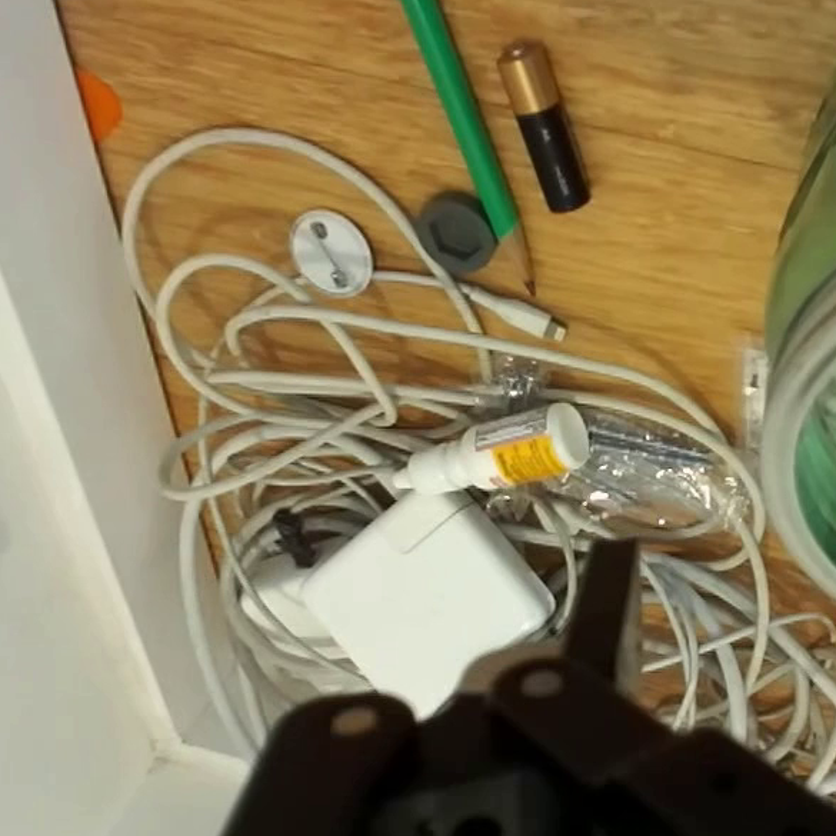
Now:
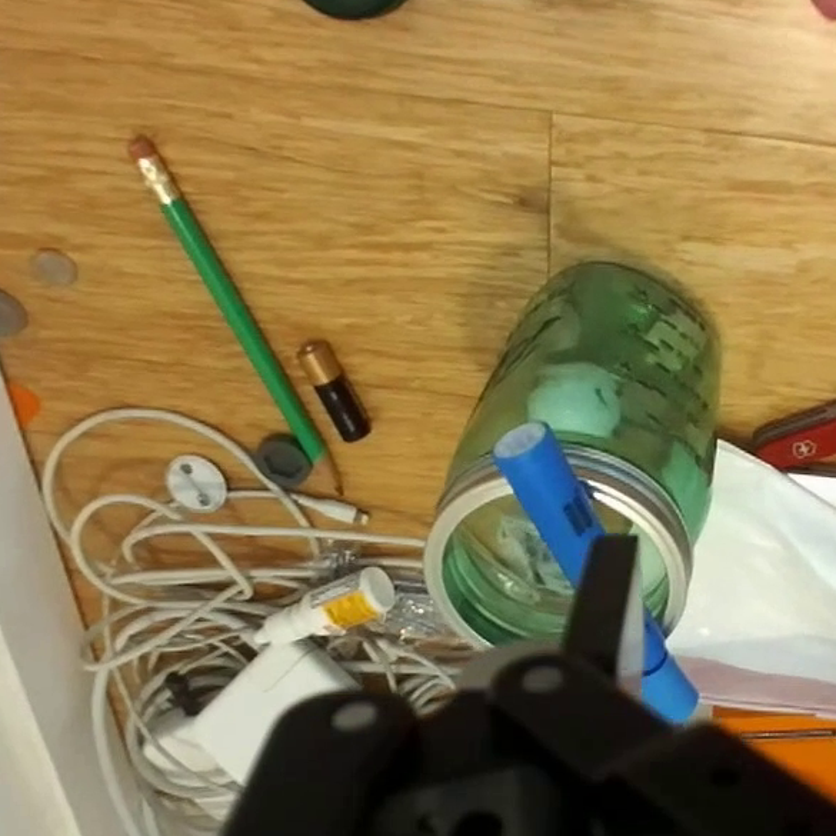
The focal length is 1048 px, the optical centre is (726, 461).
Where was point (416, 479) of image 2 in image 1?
[643, 283]
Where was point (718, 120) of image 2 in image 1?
out of view
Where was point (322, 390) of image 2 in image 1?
[528, 125]
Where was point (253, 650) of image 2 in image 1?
[390, 496]
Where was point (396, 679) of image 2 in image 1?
[574, 556]
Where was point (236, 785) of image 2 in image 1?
[353, 665]
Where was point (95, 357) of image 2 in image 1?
[200, 42]
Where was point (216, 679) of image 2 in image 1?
[339, 524]
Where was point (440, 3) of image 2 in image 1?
out of view
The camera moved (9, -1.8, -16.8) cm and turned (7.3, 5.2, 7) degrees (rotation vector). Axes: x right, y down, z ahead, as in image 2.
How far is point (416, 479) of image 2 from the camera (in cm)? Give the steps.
In image 1: (643, 283)
Lens distortion: small
Without the rotation = (643, 283) rotated by (-7.3, -5.2, -7) degrees = (535, 434)
Disparity in x = 535 - 416 = 119 px
Pixels from centre = 535 - 726 = -191 px
Depth = (focal length × move right - pixels from centre × move ahead) / disparity = (1048 × 9 - (-191) × (-16.8)) / 119 = (9432 - 3208.8) / 119 = 6223.2 / 119 = 52.3 cm
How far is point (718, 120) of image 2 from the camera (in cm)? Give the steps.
In image 1: out of view, so can't triangulate
Estimated depth ≈ 42.3 cm
